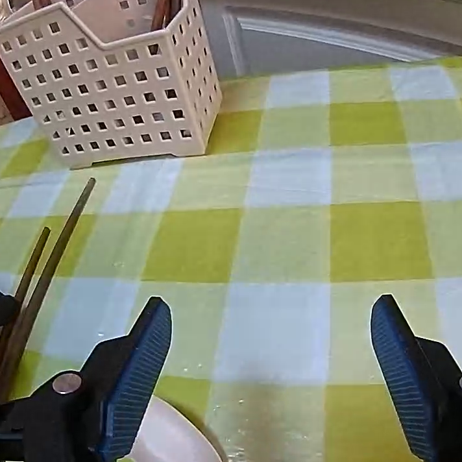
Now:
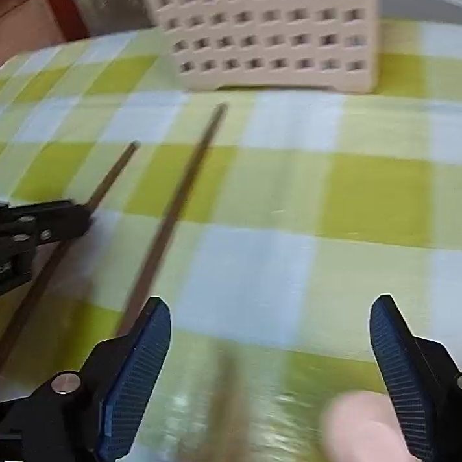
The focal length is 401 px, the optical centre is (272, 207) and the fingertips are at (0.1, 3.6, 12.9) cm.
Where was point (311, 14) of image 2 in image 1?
[138, 99]
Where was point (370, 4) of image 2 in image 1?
[178, 83]
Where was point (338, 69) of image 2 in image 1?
[171, 139]
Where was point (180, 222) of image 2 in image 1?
[53, 278]
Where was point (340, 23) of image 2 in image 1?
[161, 101]
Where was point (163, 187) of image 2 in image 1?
[45, 252]
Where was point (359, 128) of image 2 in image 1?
[189, 186]
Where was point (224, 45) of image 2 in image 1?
[84, 131]
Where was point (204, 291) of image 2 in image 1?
[64, 329]
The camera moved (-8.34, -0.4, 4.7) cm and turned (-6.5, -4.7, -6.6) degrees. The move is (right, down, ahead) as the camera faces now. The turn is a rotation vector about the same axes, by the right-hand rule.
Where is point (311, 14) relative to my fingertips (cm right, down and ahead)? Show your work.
Match in image 1: (138, 99)
Lens distortion: too large to triangulate
Estimated depth ≈ 21.2 cm
Right of the camera ≈ 2.3 cm
Down from the camera ≈ -11.1 cm
From the fingertips = (right, down, depth) − fingertips = (2.3, -11.1, 21.2) − (0.1, 3.6, 12.9) = (2.2, -14.7, 8.3) cm
Between the fingers? no
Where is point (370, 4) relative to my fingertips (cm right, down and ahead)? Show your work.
Match in image 1: (178, 83)
Lens distortion: too large to triangulate
Estimated depth ≈ 19.8 cm
Right of the camera ≈ 5.5 cm
Down from the camera ≈ -11.3 cm
From the fingertips = (right, down, depth) − fingertips = (5.5, -11.3, 19.8) − (0.1, 3.6, 12.9) = (5.4, -14.9, 6.9) cm
Between the fingers? no
